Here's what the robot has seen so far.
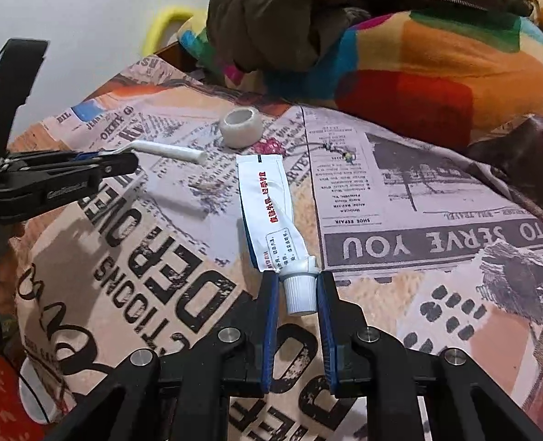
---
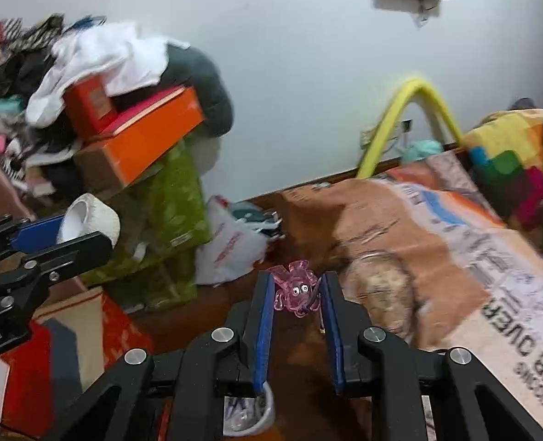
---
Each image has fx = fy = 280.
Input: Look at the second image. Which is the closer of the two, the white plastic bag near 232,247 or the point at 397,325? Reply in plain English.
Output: It looks like the point at 397,325 is nearer.
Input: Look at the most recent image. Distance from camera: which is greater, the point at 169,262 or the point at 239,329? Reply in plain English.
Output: The point at 169,262, by depth.
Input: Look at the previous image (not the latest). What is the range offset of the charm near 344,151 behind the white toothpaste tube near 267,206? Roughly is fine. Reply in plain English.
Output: My estimate is 0.08 metres.
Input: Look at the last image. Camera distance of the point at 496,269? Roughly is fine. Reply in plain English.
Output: Around 0.38 metres.
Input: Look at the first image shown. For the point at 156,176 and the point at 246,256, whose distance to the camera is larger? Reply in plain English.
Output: The point at 156,176 is the more distant one.
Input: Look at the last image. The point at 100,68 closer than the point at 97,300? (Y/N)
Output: Y.
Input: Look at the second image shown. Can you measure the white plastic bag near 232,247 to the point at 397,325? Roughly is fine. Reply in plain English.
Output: I'd say 0.71 metres.
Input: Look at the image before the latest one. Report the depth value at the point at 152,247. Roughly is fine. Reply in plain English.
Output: 0.21 metres or so.
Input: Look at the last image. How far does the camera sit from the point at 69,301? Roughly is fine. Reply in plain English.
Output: The camera is 0.65 metres from the point at 69,301.
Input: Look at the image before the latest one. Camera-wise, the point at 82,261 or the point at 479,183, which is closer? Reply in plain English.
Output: The point at 479,183 is closest.
